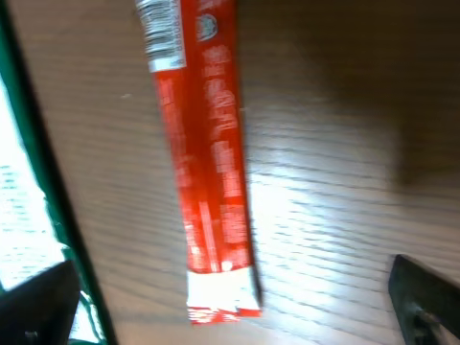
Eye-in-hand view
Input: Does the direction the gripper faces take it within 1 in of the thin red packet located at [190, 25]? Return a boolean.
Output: False
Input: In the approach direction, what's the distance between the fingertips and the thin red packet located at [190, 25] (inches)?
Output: 2.0
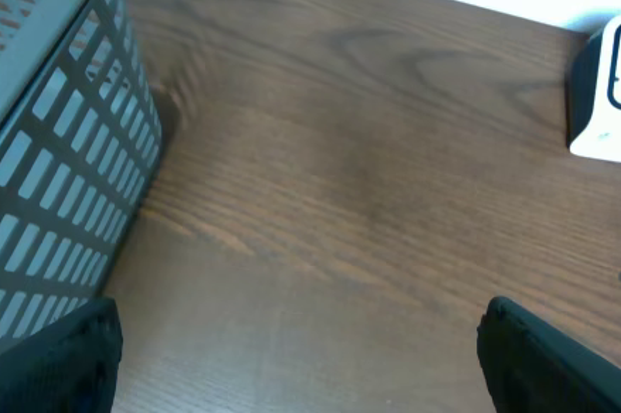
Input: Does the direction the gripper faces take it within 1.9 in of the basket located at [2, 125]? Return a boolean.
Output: False
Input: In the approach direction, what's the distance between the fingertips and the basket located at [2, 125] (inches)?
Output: 3.6
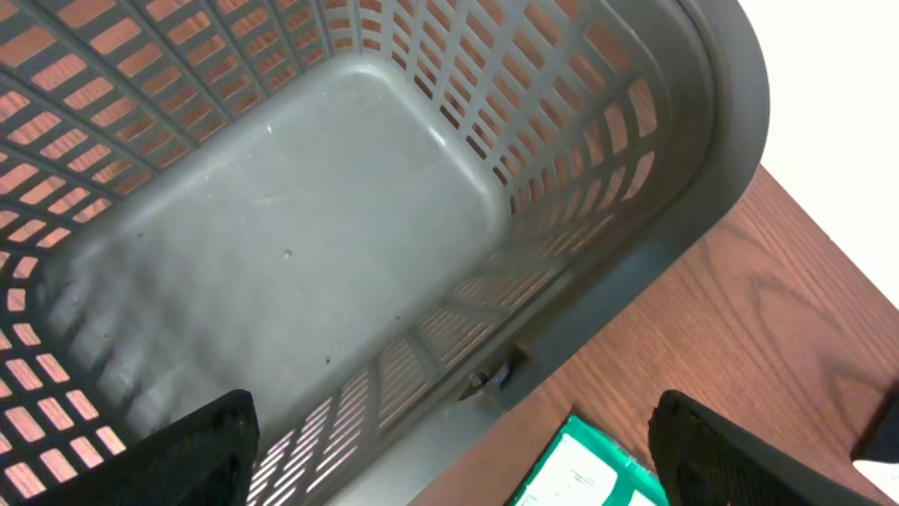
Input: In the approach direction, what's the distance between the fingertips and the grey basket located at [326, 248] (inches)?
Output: 11.5
